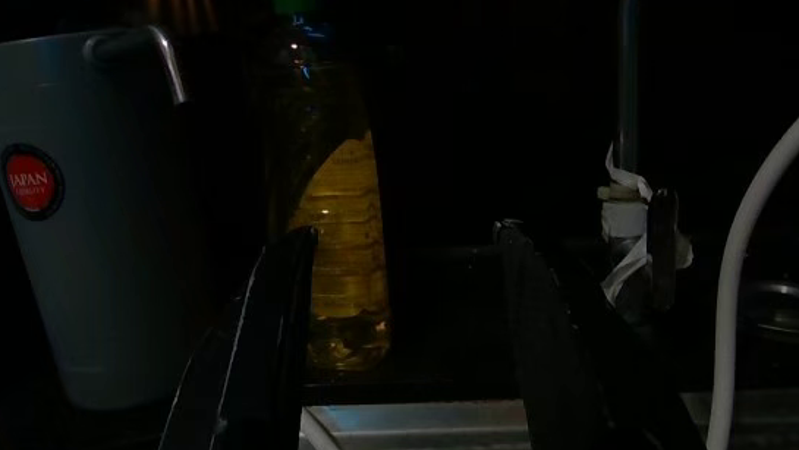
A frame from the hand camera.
Q: In the camera view, does sliding the tap toward the grey jug mean moving it right or left?
A: left
Q: Which direction, right or left, would the tap need to go to end up on the other side of the yellow soap bottle at pixel [336, 235] as seen by the camera?
A: left
Q: Trimming the picture strip by strip from its bottom, does the tap survive longer than the grey jug?
A: yes
Q: Suppose the grey jug gets flicked horizontally so it crosses the whole picture before leaving. Does it go left or right?
A: right
Q: A scan reads the image's pixels row by row starting from the bottom. Which does it reach first, the yellow soap bottle at pixel [336, 235] or the tap?
A: the yellow soap bottle
